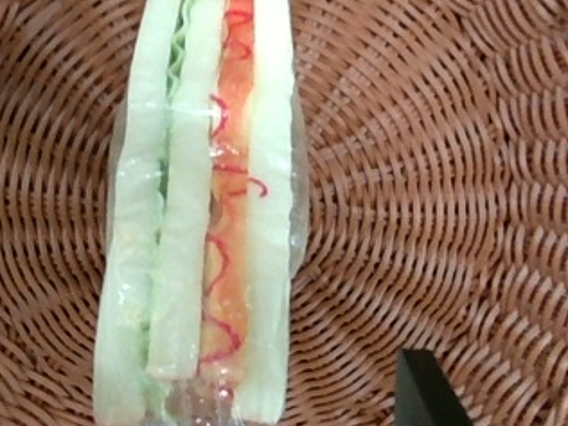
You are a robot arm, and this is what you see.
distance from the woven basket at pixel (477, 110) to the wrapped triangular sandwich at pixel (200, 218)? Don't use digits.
fourteen centimetres
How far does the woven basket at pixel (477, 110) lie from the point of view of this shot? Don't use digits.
twenty-seven centimetres
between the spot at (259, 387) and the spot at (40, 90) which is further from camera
the spot at (40, 90)
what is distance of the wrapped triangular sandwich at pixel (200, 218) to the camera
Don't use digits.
nineteen centimetres
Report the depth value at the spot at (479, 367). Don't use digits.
twenty-nine centimetres
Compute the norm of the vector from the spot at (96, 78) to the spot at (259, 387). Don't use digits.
fourteen centimetres
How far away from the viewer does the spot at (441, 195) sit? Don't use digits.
twenty-eight centimetres
